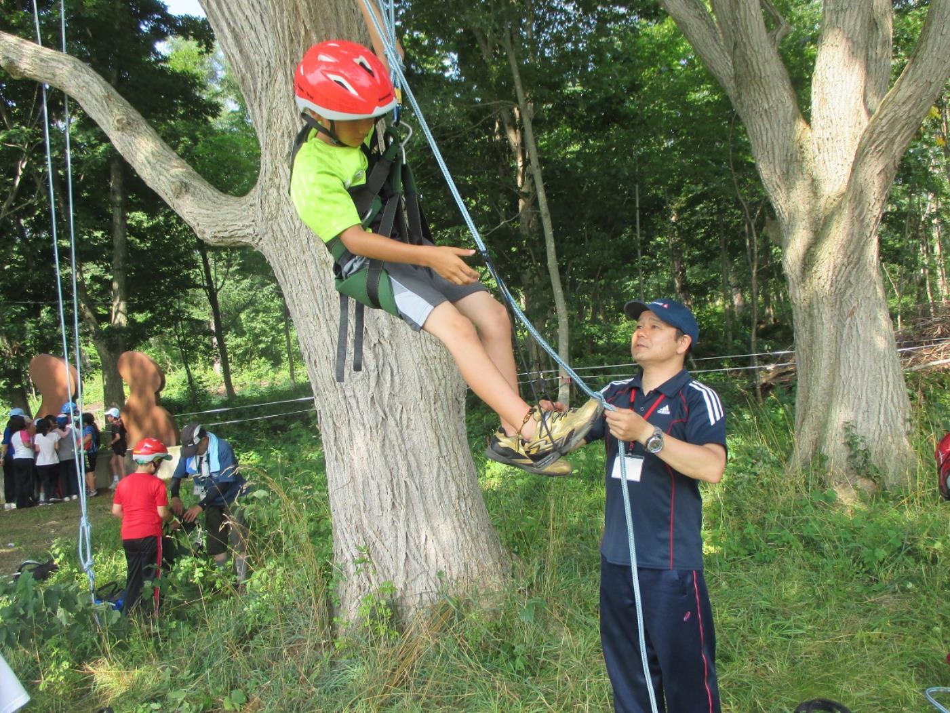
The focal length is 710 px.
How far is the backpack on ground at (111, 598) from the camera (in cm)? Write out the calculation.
Edge pixels: (113, 580), (113, 609)
True size: about 22.4 cm
Size in the image = 609 - 580 = 29 px
Distance from the camera = focal length * true size / size in the image = 710 * 22.4 / 29 = 548.4 cm
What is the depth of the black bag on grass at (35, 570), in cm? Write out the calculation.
Edge pixels: (16, 571), (58, 569)
True size: about 34.2 cm
Size in the image = sqrt((58 - 16)^2 + (571 - 569)^2) = 42 px
Distance from the camera = focal length * true size / size in the image = 710 * 34.2 / 42 = 578.1 cm
